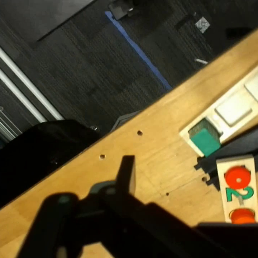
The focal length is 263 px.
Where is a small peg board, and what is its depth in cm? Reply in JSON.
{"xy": [250, 205], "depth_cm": 41.6}
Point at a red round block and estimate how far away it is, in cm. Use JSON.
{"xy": [238, 178], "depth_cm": 38.4}
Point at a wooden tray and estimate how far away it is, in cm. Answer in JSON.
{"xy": [247, 95], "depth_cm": 36.4}
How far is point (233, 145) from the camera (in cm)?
39.0
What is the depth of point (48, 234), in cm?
8.7
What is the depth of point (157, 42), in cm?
123.6
